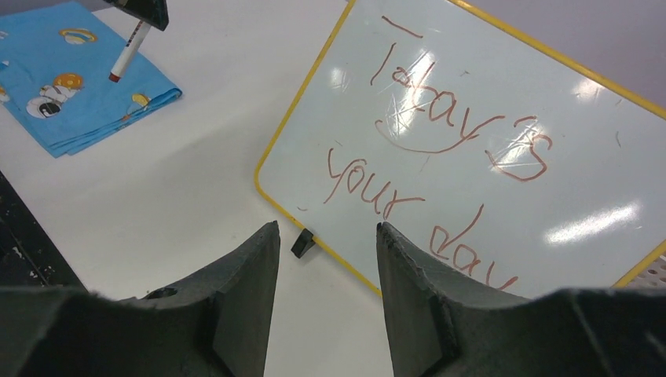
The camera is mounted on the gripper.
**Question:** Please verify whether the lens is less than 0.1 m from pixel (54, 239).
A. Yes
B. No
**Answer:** B

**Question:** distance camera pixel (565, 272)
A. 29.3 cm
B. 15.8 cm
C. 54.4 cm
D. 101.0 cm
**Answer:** A

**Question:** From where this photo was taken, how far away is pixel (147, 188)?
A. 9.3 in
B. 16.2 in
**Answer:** B

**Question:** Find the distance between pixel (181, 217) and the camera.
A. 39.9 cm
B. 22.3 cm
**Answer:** A

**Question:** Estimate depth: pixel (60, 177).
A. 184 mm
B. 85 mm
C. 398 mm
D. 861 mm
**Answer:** C

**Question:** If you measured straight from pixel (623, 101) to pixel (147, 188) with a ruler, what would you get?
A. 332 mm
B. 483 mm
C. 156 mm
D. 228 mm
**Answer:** B

